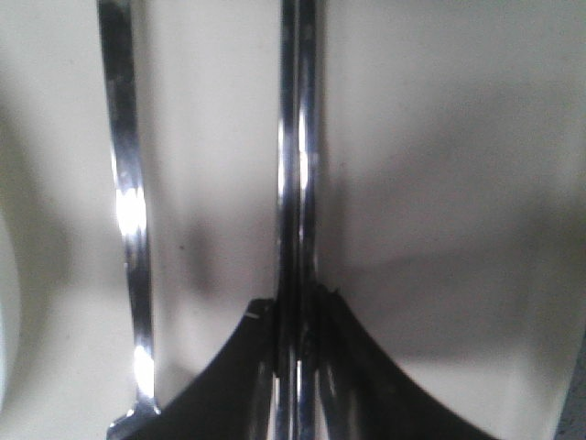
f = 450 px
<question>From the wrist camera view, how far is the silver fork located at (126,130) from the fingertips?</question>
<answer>I'd put it at 2.7 inches.</answer>
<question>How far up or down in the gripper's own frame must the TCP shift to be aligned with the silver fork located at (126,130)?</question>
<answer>Go 2.0 inches up.</answer>
